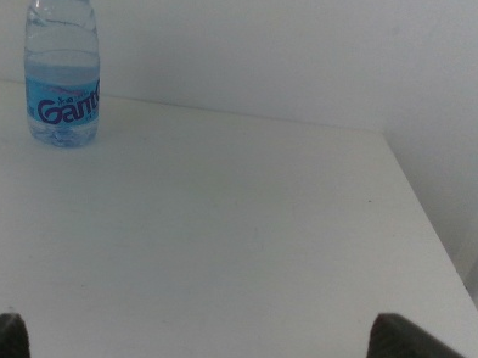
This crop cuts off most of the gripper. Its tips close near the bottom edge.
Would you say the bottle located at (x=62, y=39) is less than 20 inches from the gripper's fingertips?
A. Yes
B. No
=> A
